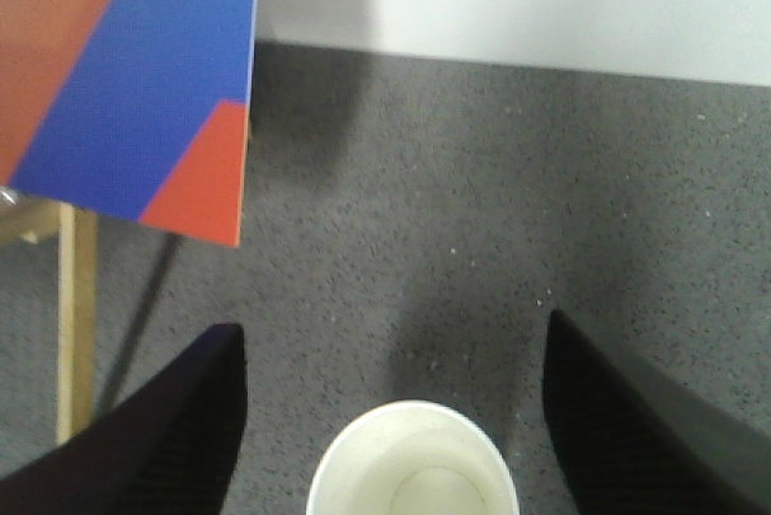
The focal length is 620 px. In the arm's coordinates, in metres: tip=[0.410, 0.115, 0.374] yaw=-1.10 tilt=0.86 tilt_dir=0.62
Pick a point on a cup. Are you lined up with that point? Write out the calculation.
Cup: at (414, 481)
Where the gripper would land, going straight down: (460, 453)
Offset right in the image: about -0.031 m
Offset up in the image: about -0.011 m
Image right, in the arm's axes = (cos(yaw), sin(yaw)) = (cos(-1.10), sin(-1.10)) = (0.454, -0.891)
Image up, in the arm's axes = (-sin(yaw), cos(yaw)) = (0.891, 0.454)
Move = offset right * image right + offset up * image up = -0.031 * (0.454, -0.891) + (-0.011) * (0.891, 0.454) = (-0.024, 0.023) m
New position = tip + move = (0.410, 0.115) + (-0.024, 0.023) = (0.386, 0.138) m
Length of the move = sqrt((-0.024)^2 + 0.023^2) = 0.033 m
Lined up (within 0.02 m)? 0.033 >= 0.02, so no
